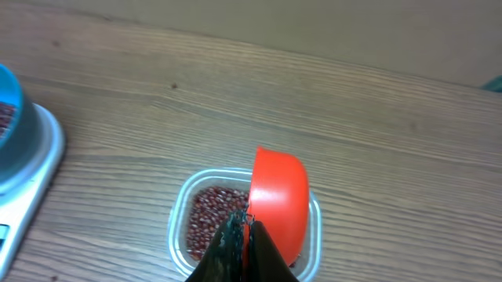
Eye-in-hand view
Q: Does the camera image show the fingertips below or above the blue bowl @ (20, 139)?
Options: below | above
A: below
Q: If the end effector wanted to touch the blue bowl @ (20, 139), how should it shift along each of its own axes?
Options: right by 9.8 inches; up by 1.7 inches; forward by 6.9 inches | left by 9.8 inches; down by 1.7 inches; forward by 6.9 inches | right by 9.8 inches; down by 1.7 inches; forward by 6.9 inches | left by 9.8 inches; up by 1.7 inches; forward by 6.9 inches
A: left by 9.8 inches; down by 1.7 inches; forward by 6.9 inches
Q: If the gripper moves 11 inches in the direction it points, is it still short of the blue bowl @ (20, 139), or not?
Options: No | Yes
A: No
